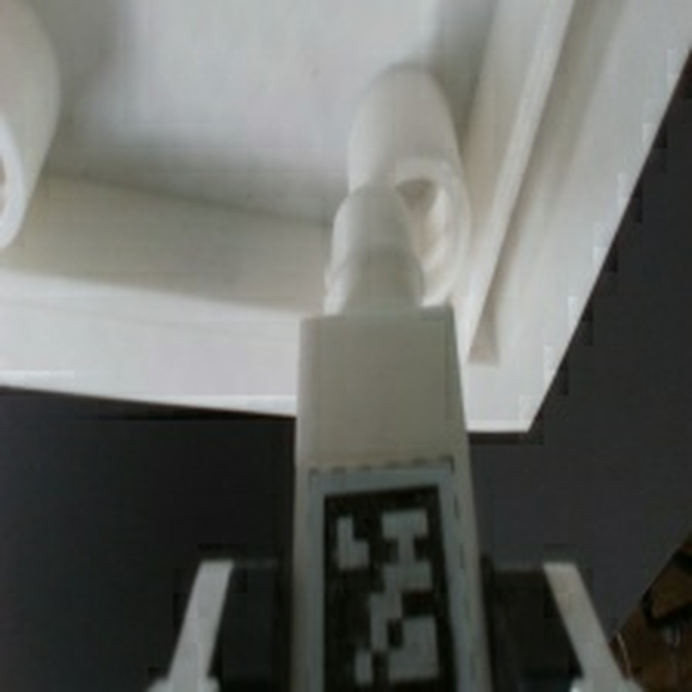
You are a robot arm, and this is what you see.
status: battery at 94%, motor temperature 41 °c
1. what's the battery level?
the battery is at 94%.
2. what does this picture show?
a gripper is holding a white post with a black and white square-patterned marker on it, with its rounded end up against a hollow round fitting on a white panel.
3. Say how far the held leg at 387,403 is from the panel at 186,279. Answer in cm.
As the crow flies, the held leg at 387,403 to the panel at 186,279 is 7.9 centimetres.
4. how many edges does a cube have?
a cube has 12 edges.
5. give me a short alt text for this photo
a white post with a patterned marker lined up with a round socket on a white panel.
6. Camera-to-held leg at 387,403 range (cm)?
In this image, the depth of the held leg at 387,403 is roughly 8.1 centimetres.
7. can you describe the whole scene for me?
a white panel with raised edges and hollow round fittings fills the upper part of the view, over a dark grey background. in front of it, a white post with a rounded tip and a black and white marker sticks up between two gripper fingers. a bit of brown clutter shows at the lower right.
